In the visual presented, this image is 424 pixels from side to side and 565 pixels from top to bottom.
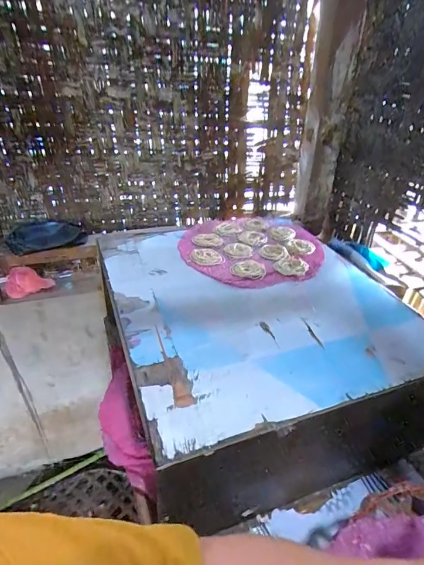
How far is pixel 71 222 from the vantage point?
3.454 ft

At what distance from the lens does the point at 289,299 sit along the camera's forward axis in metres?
0.68

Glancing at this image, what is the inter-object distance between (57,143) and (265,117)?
0.61m

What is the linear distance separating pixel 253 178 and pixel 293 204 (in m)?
0.18

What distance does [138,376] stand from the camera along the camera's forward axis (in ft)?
1.64

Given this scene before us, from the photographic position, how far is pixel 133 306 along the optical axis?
639mm

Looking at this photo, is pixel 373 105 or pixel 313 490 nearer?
pixel 313 490

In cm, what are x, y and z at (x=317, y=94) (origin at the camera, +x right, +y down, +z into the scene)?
(29.4, -52.7, 99.6)

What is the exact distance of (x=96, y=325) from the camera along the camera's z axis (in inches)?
43.13

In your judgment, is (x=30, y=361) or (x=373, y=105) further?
(x=30, y=361)

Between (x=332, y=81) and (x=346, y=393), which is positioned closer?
(x=346, y=393)

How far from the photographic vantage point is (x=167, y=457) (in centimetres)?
40.4

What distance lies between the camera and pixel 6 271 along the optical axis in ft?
3.25

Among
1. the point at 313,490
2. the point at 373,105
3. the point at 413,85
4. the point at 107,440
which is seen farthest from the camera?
the point at 373,105

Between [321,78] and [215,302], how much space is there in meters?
0.72

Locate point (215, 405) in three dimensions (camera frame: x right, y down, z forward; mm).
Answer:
(5, 162, 471)

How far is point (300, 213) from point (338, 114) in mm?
329

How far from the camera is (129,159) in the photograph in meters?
1.05

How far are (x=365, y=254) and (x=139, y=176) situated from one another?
2.377ft

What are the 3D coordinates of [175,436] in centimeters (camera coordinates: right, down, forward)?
(-4.3, 18.5, 42.9)

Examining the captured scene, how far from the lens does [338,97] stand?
981 mm

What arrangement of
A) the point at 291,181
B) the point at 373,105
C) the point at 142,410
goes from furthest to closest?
the point at 291,181 → the point at 373,105 → the point at 142,410

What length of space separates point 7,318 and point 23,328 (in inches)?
2.11
